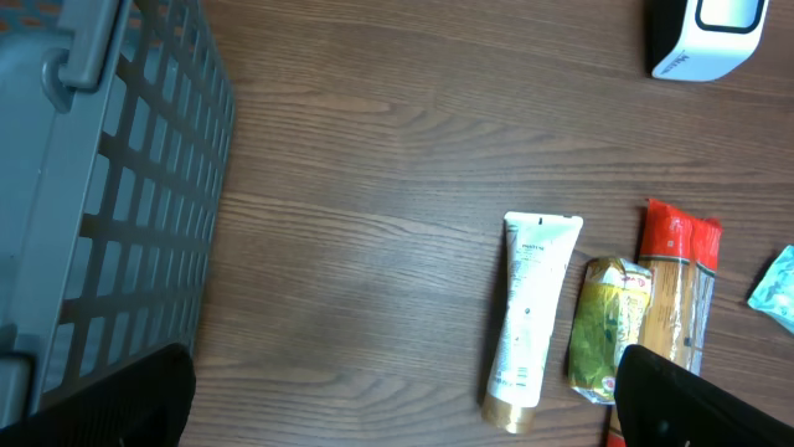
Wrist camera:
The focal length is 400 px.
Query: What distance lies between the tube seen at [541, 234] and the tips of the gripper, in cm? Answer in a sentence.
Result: The straight-line distance between the gripper tips and the tube seen at [541, 234] is 33.4 cm.
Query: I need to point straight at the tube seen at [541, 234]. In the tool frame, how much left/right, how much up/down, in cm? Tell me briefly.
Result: You'd move 14.0 cm right and 11.1 cm down.
